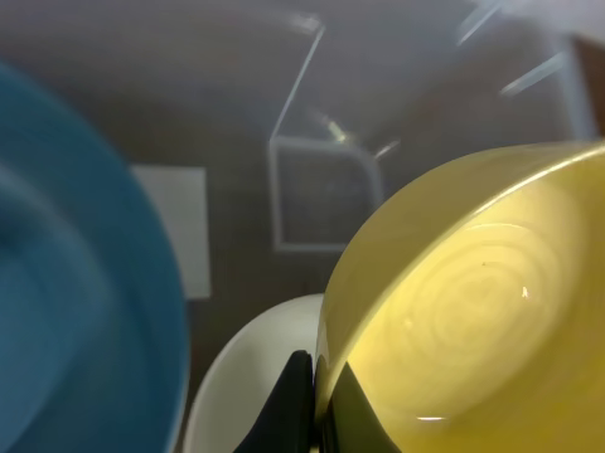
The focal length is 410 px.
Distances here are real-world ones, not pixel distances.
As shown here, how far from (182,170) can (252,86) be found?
0.078m

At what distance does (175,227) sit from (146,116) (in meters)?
0.066

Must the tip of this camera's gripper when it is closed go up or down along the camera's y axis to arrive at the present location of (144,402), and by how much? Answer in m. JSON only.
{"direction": "down", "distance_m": 0.030}

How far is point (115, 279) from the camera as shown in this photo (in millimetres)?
167

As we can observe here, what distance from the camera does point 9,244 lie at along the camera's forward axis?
16.9cm

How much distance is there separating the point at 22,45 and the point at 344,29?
0.687ft

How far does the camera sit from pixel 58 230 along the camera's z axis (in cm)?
17.0

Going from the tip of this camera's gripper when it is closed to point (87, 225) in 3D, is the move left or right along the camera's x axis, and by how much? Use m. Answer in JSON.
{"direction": "left", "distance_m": 0.090}

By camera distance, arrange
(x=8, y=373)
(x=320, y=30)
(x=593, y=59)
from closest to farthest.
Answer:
(x=8, y=373) < (x=320, y=30) < (x=593, y=59)

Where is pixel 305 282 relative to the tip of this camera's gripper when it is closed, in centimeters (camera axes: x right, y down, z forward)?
(-0.1, -0.1, 14.9)

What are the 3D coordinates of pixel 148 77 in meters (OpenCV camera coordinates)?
(-0.090, -0.087, 0.242)

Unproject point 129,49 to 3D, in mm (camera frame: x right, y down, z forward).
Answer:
(-101, -103, 242)

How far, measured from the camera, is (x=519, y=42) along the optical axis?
0.181 meters

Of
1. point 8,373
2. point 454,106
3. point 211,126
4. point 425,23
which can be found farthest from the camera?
point 211,126

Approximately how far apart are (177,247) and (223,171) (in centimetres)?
5.3

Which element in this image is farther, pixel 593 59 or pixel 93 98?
pixel 593 59

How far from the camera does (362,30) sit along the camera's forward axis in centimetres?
31.8

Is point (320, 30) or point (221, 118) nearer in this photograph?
point (221, 118)

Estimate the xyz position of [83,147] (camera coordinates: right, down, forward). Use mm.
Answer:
(-81, -29, 155)

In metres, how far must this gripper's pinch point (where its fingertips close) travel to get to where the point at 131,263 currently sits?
0.098

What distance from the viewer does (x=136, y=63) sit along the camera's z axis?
0.242m

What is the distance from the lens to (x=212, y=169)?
24.0 cm

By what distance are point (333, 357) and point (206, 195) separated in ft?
0.575

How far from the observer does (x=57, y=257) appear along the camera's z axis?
6.75 inches

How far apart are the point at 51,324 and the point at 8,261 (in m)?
0.031

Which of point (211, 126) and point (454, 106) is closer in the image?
point (454, 106)

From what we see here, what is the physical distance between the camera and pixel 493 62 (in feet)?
0.631
